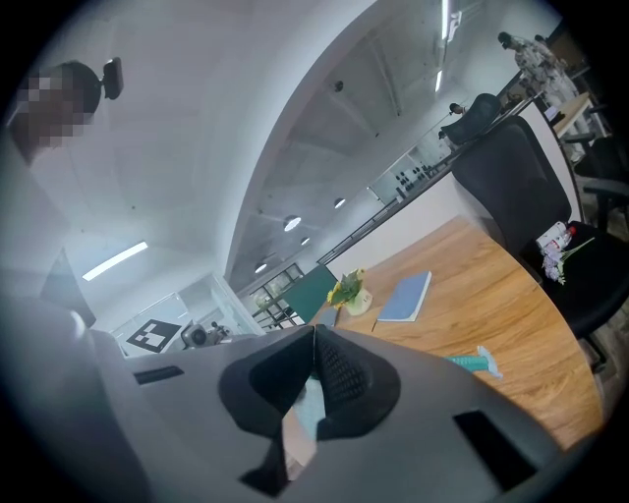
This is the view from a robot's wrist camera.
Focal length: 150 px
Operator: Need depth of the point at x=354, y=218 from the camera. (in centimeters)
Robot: 552.3 centimeters
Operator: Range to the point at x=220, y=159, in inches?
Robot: 59.3 inches
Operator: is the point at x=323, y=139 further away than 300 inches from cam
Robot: No
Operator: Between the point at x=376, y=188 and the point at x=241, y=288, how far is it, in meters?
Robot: 6.477 meters
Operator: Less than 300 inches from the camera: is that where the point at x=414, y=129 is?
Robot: Yes
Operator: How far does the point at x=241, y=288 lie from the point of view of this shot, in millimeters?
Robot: 5153 millimeters
